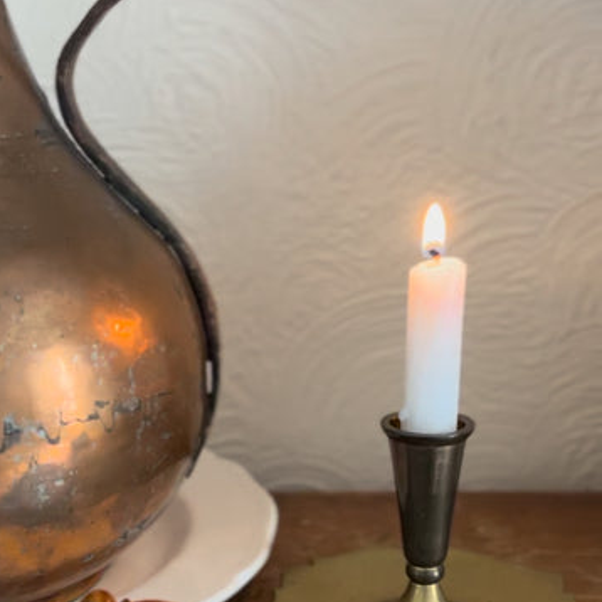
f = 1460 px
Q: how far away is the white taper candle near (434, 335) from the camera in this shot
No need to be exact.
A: 55 centimeters
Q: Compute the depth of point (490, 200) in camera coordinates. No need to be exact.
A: 76 centimeters
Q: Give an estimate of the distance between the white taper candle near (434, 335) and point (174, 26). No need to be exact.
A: 27 centimeters
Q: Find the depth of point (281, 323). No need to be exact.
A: 78 centimeters
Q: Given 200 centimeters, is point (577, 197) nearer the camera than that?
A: Yes
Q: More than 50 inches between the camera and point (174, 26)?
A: No
